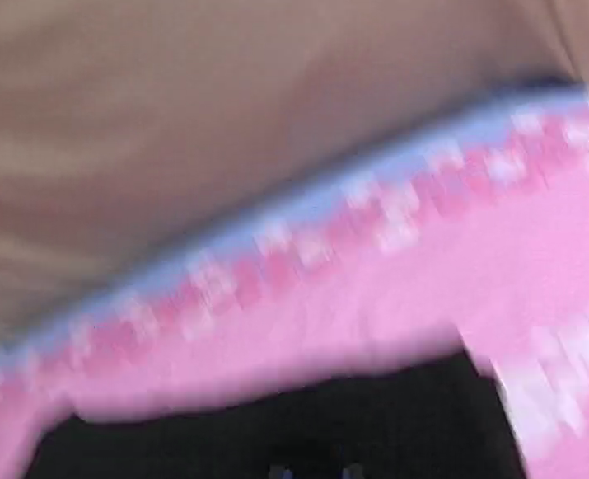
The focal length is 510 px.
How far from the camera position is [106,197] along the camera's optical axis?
0.56 metres

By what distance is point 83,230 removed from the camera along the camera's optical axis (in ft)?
1.93

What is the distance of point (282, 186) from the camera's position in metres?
0.58

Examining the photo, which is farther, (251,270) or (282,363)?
(251,270)

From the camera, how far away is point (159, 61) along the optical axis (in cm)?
45.3

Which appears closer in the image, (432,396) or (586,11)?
(432,396)

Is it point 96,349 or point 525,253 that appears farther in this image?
point 96,349

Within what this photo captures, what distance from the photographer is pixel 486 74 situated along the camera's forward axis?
520 millimetres

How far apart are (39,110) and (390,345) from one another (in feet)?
1.36

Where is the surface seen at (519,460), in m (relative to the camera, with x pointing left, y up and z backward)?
(-0.095, -0.089, -0.186)

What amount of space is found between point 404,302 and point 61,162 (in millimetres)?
393

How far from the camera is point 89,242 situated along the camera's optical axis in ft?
1.99

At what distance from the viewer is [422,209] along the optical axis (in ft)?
1.35

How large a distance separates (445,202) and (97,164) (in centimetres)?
35.2

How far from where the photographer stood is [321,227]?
478 millimetres

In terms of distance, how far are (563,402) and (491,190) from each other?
0.22 m

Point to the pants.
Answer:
[170, 472]

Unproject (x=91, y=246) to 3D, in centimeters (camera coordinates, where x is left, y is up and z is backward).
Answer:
(25.3, 0.0, -61.0)
